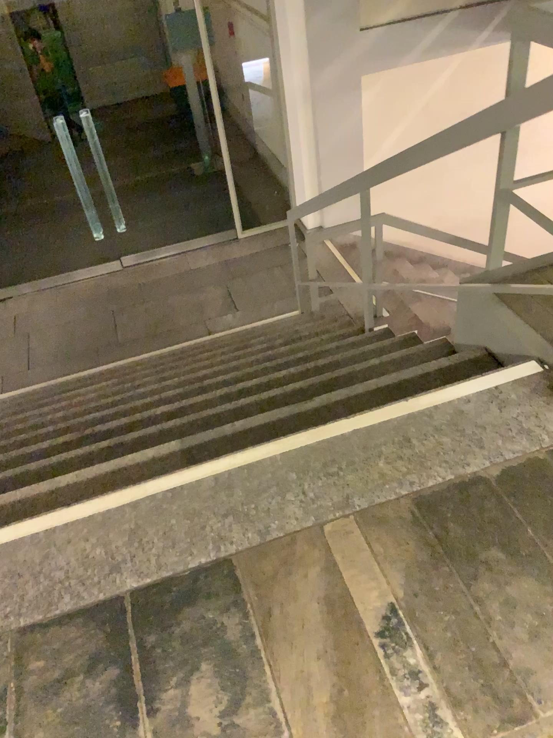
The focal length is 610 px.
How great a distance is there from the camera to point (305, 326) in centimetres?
404

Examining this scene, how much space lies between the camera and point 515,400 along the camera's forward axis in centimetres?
184

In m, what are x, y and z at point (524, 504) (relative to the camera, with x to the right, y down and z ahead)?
(0.63, 0.36, 1.55)

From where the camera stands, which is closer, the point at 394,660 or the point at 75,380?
the point at 394,660

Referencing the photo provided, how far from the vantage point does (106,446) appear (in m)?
2.28

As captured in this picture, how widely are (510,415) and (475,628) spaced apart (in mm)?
671

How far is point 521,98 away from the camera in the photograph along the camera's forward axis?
1619mm

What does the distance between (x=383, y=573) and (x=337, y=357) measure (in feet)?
4.74

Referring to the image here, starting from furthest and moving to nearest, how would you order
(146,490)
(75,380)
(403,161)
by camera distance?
(75,380) → (403,161) → (146,490)

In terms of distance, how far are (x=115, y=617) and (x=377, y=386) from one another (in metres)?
1.17

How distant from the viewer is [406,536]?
1526mm

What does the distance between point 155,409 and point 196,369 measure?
763mm

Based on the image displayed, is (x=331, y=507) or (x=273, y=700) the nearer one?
(x=273, y=700)

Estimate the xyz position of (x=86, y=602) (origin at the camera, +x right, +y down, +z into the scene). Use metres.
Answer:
(-0.46, 0.59, 1.49)

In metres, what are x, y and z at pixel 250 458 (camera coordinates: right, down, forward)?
(-0.07, 0.28, 1.77)

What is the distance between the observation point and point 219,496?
1.71 metres

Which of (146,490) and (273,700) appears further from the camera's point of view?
(146,490)

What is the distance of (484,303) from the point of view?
2.23 metres

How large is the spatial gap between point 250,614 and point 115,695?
33 centimetres

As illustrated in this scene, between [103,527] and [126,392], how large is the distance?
1.64m

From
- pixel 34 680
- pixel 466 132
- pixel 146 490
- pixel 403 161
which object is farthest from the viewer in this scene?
pixel 403 161

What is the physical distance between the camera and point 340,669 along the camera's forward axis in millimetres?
1306

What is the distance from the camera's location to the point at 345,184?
2803 mm
